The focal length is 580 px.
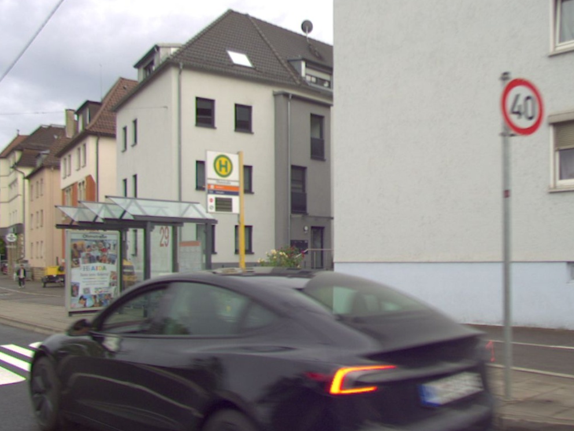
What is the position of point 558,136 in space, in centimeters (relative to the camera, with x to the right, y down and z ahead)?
(530, -151, 1079)

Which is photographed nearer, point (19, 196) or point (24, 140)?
point (19, 196)

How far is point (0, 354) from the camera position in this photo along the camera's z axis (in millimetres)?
10497

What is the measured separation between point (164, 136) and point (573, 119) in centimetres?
1996

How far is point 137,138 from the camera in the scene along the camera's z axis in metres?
31.2

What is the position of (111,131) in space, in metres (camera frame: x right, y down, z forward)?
(-11.52, -5.36, 40.76)

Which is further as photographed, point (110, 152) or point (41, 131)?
point (41, 131)

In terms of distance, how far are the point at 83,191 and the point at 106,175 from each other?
2.44 m

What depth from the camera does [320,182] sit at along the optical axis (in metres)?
29.9

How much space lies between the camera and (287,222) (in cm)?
2833

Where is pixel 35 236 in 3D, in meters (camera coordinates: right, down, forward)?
(-23.49, 2.06, 58.17)

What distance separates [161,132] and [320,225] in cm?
877

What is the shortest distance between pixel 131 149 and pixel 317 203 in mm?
10452

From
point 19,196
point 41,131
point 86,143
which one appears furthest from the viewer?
point 41,131

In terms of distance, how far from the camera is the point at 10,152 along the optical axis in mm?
78586

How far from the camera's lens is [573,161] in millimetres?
10832

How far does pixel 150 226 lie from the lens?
44.0ft

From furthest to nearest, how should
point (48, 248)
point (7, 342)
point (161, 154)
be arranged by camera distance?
point (48, 248) → point (161, 154) → point (7, 342)

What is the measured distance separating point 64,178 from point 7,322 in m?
33.8

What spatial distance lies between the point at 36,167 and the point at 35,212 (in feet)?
14.3

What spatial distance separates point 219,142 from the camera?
27565mm

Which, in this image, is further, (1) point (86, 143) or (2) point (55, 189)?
(2) point (55, 189)

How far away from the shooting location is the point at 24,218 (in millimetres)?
69571
